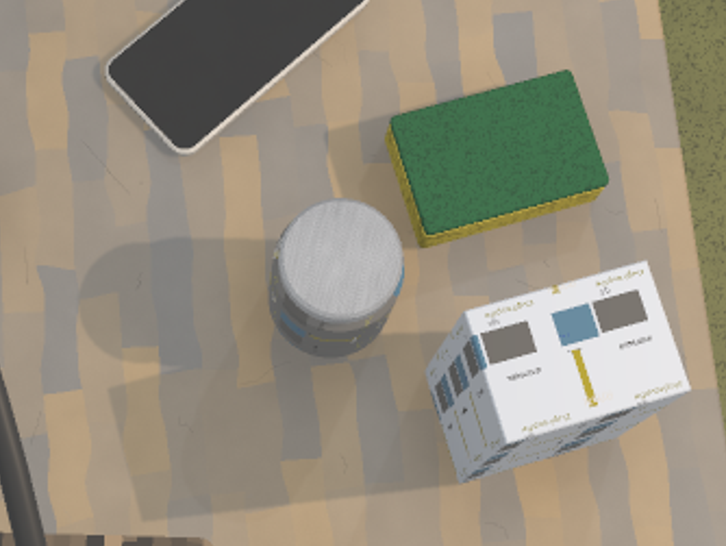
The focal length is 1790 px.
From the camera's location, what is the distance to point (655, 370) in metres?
0.83

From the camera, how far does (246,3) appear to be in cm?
101.9

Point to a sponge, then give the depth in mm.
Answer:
(494, 157), 981 mm

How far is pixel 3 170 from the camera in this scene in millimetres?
994

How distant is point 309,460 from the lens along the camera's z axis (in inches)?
38.23

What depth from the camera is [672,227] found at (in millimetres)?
1018

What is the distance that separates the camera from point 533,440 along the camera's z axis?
843 mm

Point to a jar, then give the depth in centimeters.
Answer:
(335, 277), 89.3 centimeters
